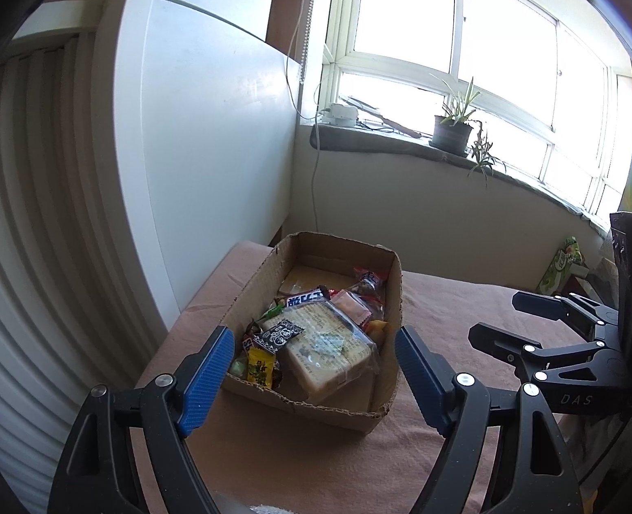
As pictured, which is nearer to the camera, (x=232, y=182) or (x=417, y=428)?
(x=417, y=428)

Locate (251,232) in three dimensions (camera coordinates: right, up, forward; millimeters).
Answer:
(-142, 56, 545)

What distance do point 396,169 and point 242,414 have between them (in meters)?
0.750

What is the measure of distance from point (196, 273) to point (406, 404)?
1.071ft

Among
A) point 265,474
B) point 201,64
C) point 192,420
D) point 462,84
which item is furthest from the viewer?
point 462,84

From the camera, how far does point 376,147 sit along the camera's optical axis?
2.314ft

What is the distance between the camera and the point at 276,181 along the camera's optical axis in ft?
2.127

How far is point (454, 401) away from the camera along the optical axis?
0.206 feet

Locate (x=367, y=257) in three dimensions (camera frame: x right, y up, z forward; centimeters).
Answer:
(7.9, -0.1, 38.2)

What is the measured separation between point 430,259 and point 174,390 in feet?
3.021

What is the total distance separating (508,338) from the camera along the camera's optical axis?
0.112 m

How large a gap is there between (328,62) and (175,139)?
1.310m

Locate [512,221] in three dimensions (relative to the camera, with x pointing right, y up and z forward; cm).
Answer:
(73.7, 13.5, 72.3)

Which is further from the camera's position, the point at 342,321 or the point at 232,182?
the point at 232,182

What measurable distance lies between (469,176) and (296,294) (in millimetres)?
714

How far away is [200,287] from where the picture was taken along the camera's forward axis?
35.4 centimetres

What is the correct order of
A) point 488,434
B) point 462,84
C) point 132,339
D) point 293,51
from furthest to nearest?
1. point 462,84
2. point 293,51
3. point 132,339
4. point 488,434

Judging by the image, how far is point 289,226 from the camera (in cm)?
88.5

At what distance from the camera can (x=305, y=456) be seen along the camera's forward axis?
6.85 inches

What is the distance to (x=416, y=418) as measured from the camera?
21.0 centimetres

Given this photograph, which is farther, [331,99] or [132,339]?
[331,99]

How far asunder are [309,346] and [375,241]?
0.667 metres

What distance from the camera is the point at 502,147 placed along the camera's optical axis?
47.19 inches
